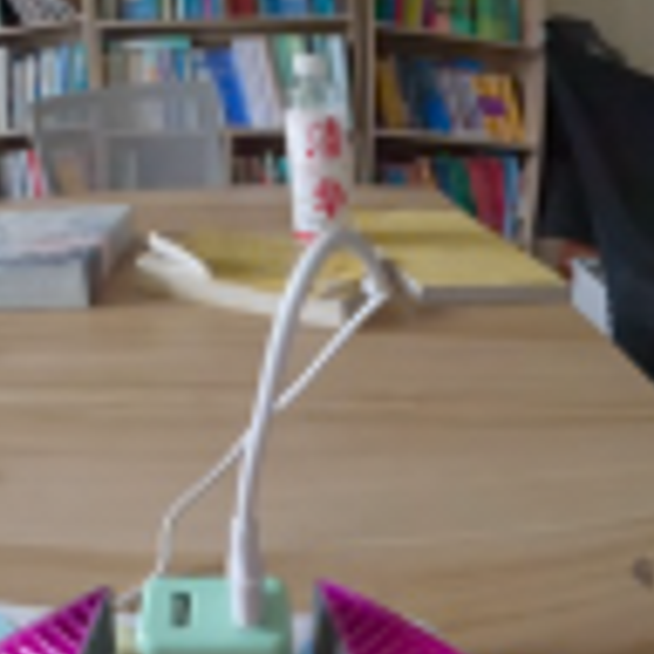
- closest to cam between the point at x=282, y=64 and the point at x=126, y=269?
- The point at x=126, y=269.
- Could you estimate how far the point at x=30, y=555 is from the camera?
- About 0.8 ft.
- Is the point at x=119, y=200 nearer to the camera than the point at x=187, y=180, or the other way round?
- The point at x=119, y=200.
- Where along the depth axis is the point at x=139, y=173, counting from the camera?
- About 4.4 ft.
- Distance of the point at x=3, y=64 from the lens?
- About 5.0 ft.
